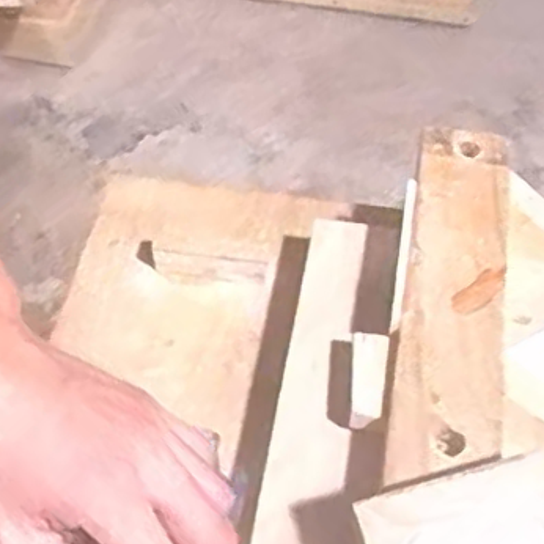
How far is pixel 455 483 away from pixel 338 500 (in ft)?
0.251

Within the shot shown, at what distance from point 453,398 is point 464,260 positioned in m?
0.086

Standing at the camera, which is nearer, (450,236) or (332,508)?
(332,508)

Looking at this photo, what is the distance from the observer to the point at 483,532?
1.267ft

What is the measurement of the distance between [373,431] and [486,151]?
0.193 metres

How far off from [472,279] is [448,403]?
78mm

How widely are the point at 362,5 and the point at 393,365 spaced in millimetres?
1480

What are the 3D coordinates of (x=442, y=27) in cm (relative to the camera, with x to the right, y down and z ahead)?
(35.8, -51.3, 181.2)

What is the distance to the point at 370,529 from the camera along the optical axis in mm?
394

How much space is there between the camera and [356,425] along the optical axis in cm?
47.8

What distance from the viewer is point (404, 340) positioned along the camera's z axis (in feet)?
1.567

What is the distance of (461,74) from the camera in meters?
1.821

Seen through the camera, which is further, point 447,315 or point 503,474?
point 447,315

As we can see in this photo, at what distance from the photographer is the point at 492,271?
495mm

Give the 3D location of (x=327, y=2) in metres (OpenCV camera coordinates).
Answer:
(0.119, -0.575, 1.847)

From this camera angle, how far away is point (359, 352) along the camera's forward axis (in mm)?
492

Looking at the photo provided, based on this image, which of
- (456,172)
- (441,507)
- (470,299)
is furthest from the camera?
(456,172)

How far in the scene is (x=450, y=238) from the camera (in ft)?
1.653

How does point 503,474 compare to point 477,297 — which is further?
point 477,297

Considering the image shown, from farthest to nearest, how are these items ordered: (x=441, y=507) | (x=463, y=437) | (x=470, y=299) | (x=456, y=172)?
1. (x=456, y=172)
2. (x=470, y=299)
3. (x=463, y=437)
4. (x=441, y=507)

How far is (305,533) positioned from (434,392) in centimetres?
9.8

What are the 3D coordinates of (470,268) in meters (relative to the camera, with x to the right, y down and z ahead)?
(0.113, -0.002, 0.495)

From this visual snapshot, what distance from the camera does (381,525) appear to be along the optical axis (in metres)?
0.392
